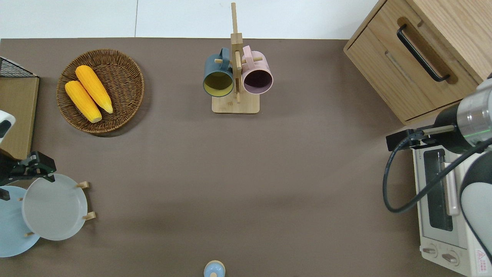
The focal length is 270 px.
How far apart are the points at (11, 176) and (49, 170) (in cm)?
5.8
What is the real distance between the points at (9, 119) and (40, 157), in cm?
9.9
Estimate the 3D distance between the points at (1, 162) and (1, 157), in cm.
0.8
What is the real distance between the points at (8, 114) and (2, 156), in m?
0.075
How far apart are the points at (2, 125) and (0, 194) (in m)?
0.199
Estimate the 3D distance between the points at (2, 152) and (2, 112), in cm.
7.2
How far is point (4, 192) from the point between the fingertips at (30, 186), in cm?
4.4
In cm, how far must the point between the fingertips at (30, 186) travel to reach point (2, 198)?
4.8
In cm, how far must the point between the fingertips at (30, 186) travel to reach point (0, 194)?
4.9
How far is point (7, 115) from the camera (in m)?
0.440
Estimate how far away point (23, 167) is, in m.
0.499
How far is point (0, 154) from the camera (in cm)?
45.3
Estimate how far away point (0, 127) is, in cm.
43.3
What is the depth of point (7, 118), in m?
0.440
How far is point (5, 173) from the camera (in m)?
0.460
